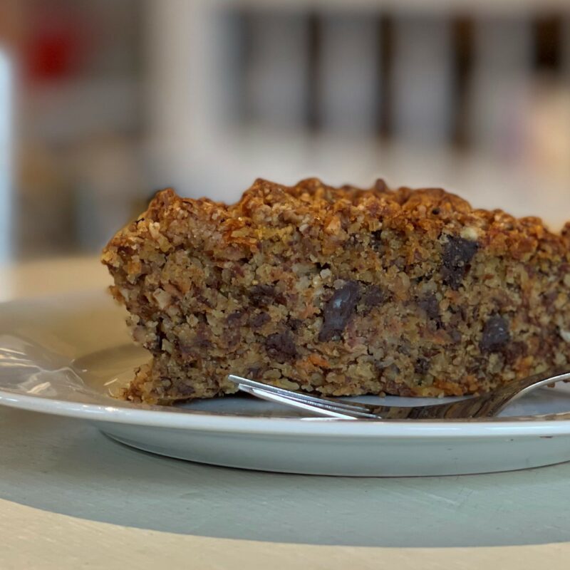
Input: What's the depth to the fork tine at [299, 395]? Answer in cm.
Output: 27.6
